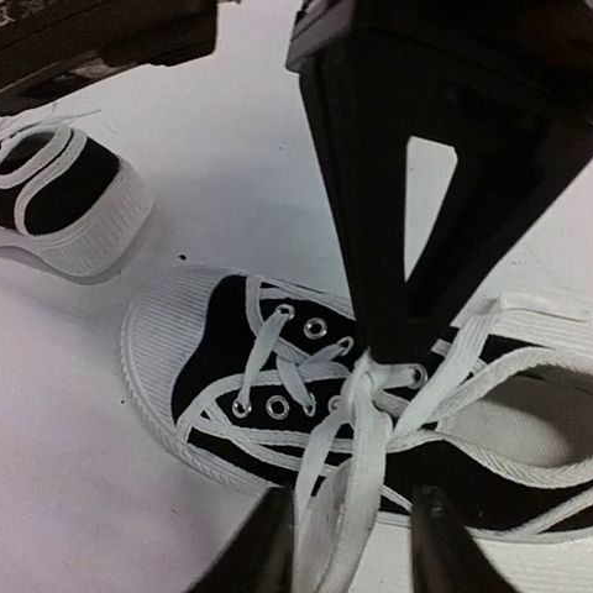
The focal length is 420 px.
Query: Along the gripper's pointing direction, would the shoe @ column 56, row 198 lie beyond a 30 centimeters advance? Answer in JSON.
Result: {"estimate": false}
Query: Estimate the vertical offset, in the gripper's own frame, from the end-effector axis to the shoe @ column 56, row 198. In cm, please. Answer in JSON. Positive means down.
Result: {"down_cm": -5.4}
Query: The gripper needs to line up with the shoe @ column 56, row 198; what side-to-side move does that take in cm? Answer in JSON. Use signs: + is left.
Result: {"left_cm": 15.8}
